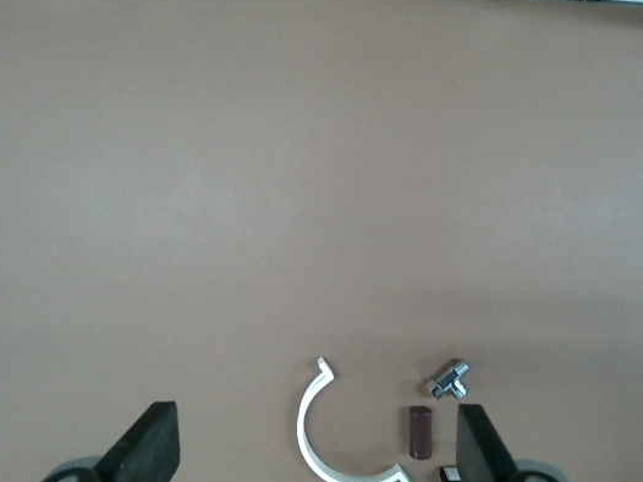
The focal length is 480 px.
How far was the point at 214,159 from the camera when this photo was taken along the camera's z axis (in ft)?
2.052

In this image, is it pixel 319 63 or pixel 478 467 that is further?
pixel 319 63

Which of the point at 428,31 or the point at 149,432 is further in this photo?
the point at 428,31

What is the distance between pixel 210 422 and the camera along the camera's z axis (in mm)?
622

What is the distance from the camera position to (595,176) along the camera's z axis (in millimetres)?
616

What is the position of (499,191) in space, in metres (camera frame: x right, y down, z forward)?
(0.236, -0.066, 0.618)

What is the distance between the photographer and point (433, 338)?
2.025 feet

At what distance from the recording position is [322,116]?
624mm

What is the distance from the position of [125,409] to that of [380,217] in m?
0.417

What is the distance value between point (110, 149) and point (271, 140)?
209 millimetres

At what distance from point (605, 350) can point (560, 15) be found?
1.494 feet

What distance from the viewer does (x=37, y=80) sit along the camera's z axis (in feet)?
2.071

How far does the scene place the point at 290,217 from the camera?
622mm

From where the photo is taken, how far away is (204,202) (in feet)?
2.050

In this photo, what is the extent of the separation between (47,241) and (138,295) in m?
0.137

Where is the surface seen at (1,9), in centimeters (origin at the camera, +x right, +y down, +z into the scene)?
(-40.9, -29.7, 63.4)

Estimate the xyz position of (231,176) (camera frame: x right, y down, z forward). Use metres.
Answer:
(-0.116, -0.083, 0.625)

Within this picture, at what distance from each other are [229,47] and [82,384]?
1.571 feet

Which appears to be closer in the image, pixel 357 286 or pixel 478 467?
pixel 478 467

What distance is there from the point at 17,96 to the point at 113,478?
2.182 ft

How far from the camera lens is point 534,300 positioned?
0.615m
